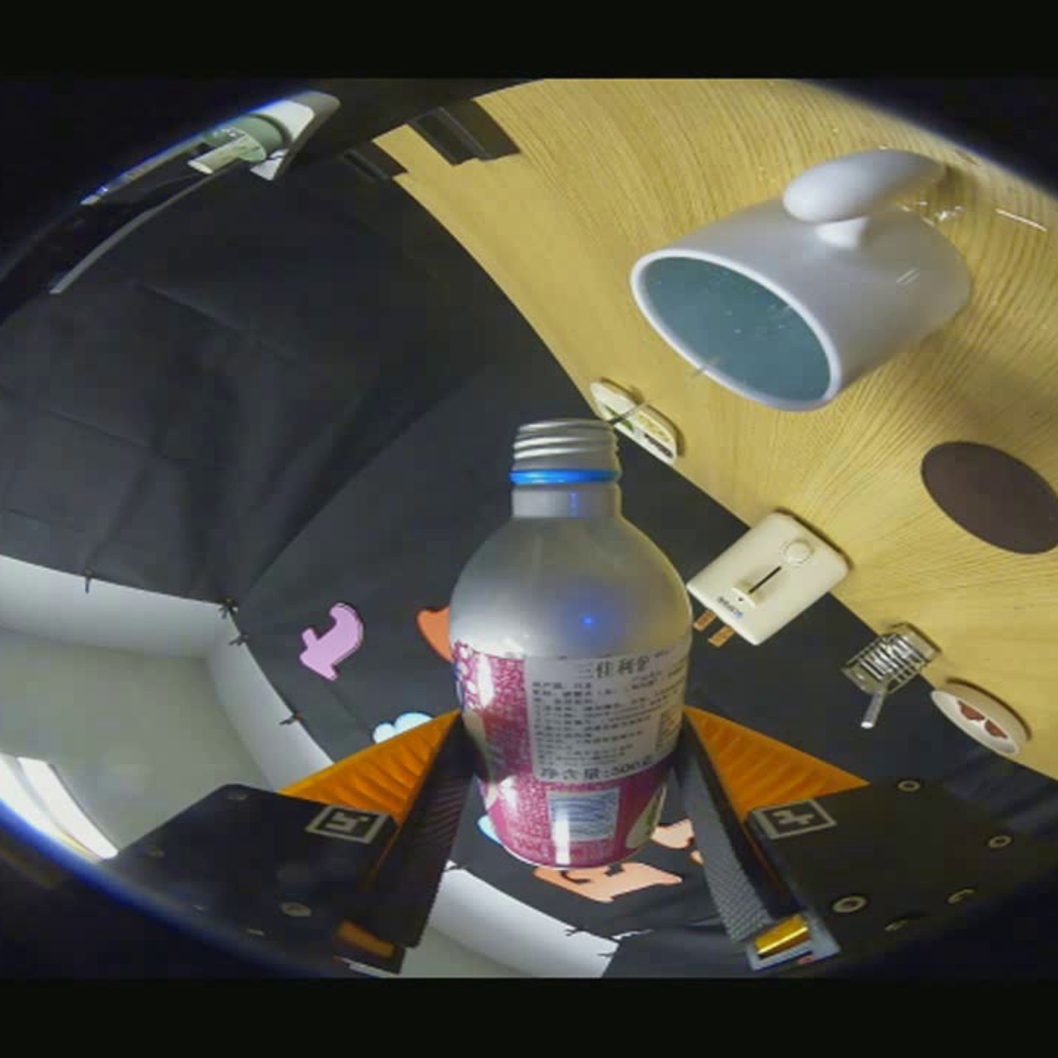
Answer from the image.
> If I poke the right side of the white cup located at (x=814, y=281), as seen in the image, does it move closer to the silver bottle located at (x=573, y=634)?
yes
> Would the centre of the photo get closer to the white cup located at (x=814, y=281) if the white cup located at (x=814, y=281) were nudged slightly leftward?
yes
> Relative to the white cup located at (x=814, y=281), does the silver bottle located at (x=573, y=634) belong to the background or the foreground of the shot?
the background
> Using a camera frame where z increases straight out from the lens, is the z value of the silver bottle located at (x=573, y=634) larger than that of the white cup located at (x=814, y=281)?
yes
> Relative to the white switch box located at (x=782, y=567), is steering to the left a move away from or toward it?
away from
